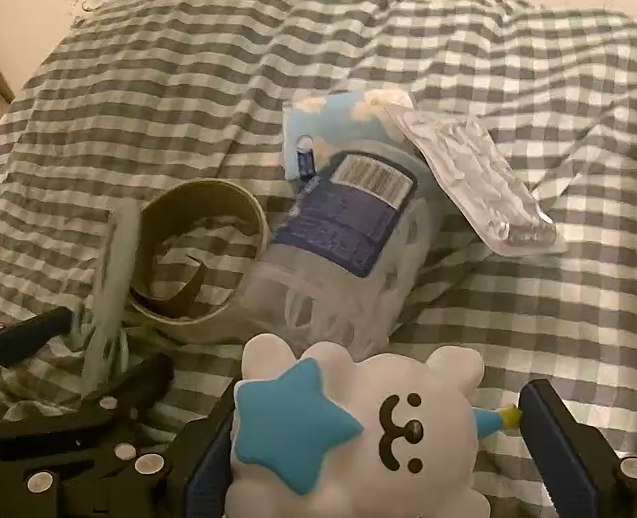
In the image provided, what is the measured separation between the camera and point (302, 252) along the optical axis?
143 mm

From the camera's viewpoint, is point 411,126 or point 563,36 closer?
point 411,126

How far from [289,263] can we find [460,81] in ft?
0.522

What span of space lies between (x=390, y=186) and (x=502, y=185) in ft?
0.186

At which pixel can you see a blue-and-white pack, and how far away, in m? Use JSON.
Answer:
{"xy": [326, 123], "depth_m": 0.205}

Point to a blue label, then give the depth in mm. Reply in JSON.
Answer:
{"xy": [347, 251], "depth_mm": 140}

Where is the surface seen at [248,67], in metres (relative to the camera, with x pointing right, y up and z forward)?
(-0.049, 0.123, 0.247)

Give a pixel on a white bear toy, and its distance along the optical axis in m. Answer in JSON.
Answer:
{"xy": [367, 446], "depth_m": 0.089}

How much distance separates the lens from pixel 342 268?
0.454 ft

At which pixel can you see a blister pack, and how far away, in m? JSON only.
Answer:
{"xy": [475, 177], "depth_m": 0.161}

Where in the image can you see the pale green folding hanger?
[108, 278]

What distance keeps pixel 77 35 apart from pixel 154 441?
0.318m

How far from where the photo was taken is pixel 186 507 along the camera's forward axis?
6.6 centimetres

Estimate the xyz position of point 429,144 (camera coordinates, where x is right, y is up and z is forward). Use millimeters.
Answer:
(46, 49, 167)

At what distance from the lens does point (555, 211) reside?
0.176 m

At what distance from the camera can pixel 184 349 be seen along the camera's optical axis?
179 millimetres

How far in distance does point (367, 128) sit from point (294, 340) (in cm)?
11.5

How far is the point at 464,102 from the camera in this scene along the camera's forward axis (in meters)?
0.215

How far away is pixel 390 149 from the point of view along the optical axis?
160mm

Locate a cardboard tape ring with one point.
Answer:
(205, 258)

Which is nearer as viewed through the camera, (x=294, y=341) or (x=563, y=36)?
(x=294, y=341)

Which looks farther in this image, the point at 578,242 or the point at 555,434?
the point at 578,242

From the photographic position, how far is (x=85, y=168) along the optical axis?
245mm
